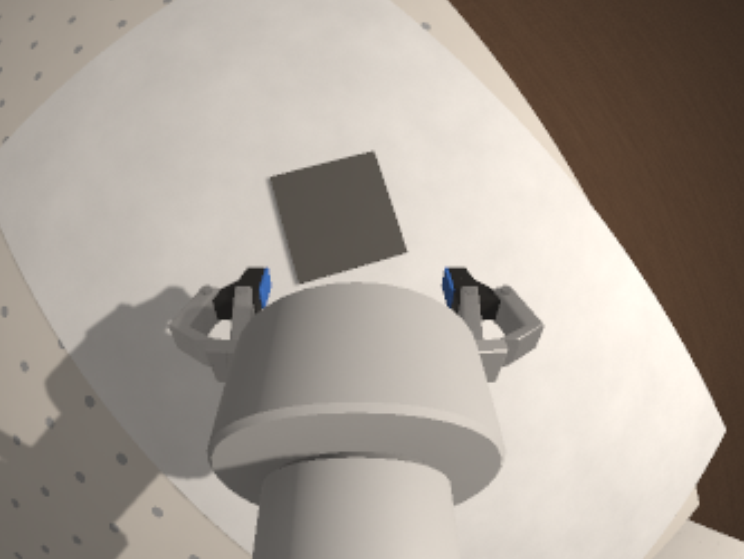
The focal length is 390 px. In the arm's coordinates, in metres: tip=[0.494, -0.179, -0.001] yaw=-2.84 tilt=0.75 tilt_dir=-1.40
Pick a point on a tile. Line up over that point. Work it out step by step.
Tile: at (338, 215)
Spot straight below the gripper: (343, 286)
Error right in the image ~ -0.004 m
Error up in the image ~ 0.042 m
Image right, in the arm's axes = (cos(yaw), sin(yaw)) = (cos(-2.84), sin(-2.84)) = (-0.955, -0.297)
Image up, in the arm's axes = (-sin(yaw), cos(yaw)) = (0.297, -0.955)
Move = error right * image right + error up * image up = -0.004 * (-0.955, -0.297) + 0.042 * (0.297, -0.955) = (0.016, -0.039) m
New position = tip + move = (0.494, -0.179) + (0.016, -0.039) = (0.510, -0.218) m
Length of the move = sqrt(0.016**2 + (-0.039)**2) = 0.042 m
Lined up before the move (within 0.02 m)? 0.042 >= 0.02, so no
